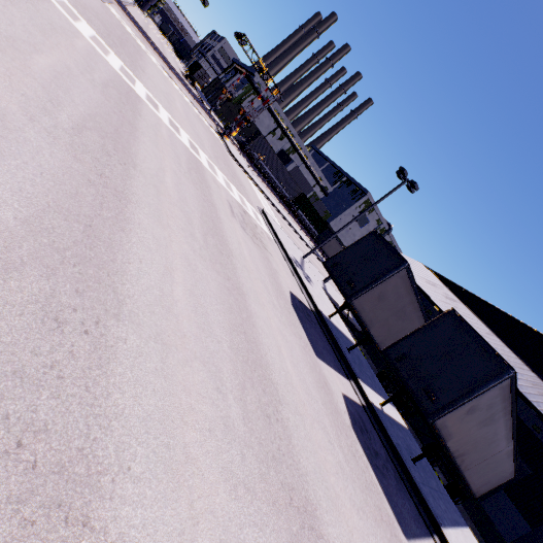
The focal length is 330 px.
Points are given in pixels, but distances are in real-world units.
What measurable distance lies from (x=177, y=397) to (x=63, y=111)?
6.07m

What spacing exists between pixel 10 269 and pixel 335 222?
70984 mm

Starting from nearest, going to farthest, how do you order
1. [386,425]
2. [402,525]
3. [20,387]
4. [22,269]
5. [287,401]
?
[20,387], [22,269], [287,401], [402,525], [386,425]

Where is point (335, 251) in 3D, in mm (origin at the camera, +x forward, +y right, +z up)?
(50279, 9906, 3133)

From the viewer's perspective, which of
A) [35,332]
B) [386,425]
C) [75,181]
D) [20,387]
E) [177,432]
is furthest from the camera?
[386,425]

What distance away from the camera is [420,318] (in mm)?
15523

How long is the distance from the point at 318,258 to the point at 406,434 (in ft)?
109

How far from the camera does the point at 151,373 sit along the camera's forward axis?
13.4ft

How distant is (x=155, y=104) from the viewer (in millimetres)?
15609

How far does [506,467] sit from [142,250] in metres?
20.8

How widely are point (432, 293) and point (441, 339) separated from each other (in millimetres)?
13454

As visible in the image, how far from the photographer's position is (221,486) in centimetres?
389

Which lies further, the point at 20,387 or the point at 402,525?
the point at 402,525

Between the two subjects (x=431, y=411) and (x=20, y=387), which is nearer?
(x=20, y=387)

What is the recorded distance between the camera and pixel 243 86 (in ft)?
195

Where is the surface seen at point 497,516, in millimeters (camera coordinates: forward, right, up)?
(18985, 12797, -13805)

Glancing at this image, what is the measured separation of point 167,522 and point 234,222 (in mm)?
11618

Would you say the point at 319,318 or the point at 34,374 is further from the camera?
the point at 319,318

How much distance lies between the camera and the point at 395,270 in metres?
12.9

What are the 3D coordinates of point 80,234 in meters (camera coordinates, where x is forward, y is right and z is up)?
(4.59, -2.60, 0.52)

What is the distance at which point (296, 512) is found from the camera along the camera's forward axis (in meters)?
4.78

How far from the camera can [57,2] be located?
39.2 ft

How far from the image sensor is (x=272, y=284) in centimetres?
1243
